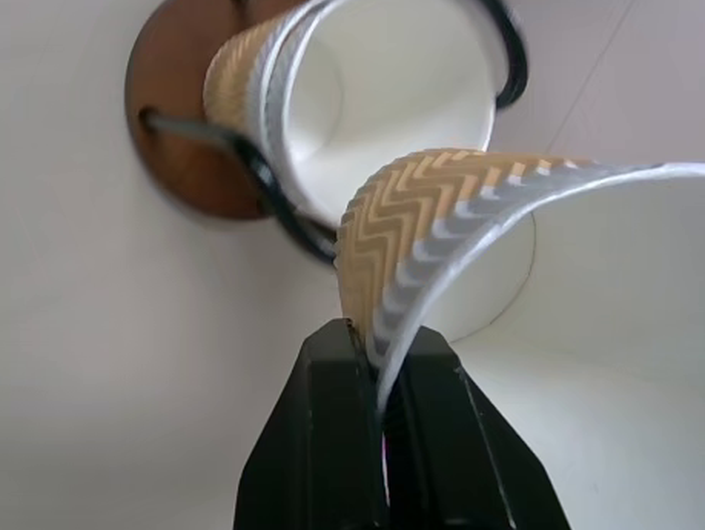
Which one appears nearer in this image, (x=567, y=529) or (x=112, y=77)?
(x=567, y=529)

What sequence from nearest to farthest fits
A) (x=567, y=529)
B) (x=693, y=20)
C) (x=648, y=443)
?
(x=567, y=529) < (x=648, y=443) < (x=693, y=20)

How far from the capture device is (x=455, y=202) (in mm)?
84

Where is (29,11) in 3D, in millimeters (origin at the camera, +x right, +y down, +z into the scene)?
(-120, -95, 214)

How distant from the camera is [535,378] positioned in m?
0.14

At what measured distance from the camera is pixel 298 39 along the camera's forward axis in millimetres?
181

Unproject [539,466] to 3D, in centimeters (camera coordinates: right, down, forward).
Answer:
(2.0, 2.2, 6.8)

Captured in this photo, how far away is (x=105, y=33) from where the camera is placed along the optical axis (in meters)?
0.23

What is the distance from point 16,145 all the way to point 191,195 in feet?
0.24

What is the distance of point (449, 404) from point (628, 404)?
0.222ft

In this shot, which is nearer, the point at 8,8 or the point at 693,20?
the point at 8,8

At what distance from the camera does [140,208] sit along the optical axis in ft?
0.85

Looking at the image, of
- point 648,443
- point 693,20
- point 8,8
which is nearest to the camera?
point 648,443

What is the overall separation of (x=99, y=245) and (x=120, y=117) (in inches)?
2.20

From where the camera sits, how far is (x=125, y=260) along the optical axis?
0.862 feet

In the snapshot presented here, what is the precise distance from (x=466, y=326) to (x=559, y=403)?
0.091 feet

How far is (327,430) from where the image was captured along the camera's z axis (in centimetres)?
6.6

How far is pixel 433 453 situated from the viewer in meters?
0.07

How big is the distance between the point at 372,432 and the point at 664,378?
0.08m

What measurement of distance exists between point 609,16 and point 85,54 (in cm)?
31.4

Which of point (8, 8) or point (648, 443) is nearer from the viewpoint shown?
point (648, 443)

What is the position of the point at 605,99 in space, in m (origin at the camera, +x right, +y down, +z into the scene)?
(0.163, -0.108, 0.406)

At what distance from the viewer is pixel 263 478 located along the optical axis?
0.209 feet
